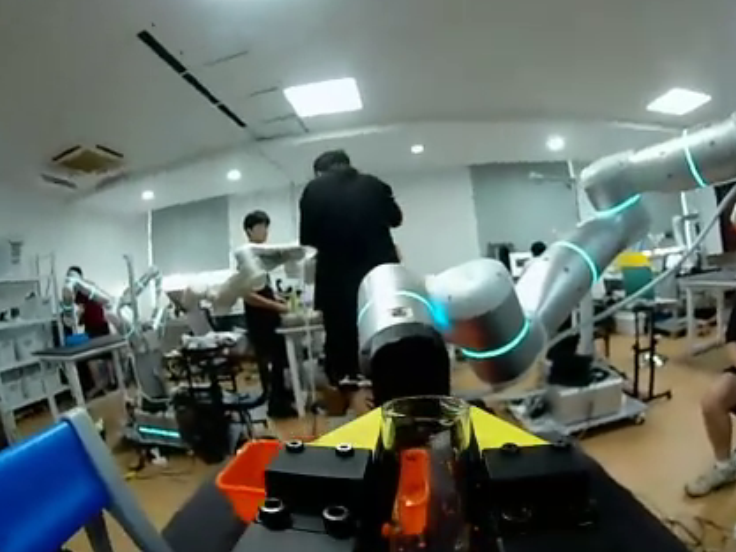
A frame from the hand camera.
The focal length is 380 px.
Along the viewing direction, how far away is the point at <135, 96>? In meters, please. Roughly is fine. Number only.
2.24
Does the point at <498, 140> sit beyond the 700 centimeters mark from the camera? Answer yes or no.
no
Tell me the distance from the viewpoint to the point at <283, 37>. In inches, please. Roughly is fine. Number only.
79
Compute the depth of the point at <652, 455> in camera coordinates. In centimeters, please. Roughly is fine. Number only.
136
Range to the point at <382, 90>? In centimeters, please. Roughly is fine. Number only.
295
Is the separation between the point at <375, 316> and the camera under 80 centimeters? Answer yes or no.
yes
